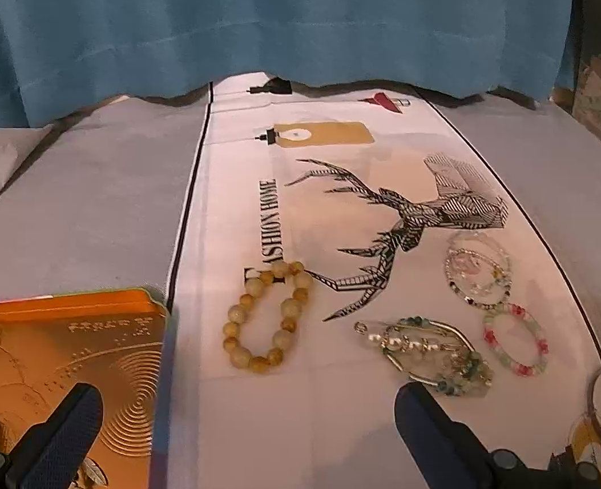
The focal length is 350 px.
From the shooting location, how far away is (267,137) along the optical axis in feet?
1.297

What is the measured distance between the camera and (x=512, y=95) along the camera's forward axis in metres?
0.533

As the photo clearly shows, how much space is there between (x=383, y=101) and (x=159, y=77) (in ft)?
1.051

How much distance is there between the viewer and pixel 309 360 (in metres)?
0.200

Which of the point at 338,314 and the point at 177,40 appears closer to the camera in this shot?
the point at 338,314

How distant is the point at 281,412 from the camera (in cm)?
17.6

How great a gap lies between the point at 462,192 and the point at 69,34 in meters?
0.571

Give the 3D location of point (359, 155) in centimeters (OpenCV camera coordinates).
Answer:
(6.4, -9.4, 36.2)

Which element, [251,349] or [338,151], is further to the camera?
[338,151]

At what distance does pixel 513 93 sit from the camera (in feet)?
1.728

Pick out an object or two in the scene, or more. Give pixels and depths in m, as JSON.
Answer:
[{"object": "tin", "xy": [51, 313], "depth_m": 0.216}]

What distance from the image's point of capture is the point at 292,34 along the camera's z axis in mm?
415

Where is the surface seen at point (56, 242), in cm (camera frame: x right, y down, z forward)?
(-23.5, -0.8, 28.2)

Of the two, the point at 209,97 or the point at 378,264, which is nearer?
the point at 378,264

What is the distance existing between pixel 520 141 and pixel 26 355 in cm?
60.7

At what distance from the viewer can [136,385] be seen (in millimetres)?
185

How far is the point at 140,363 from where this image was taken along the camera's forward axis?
0.642 ft

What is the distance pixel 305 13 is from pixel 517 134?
0.335 metres
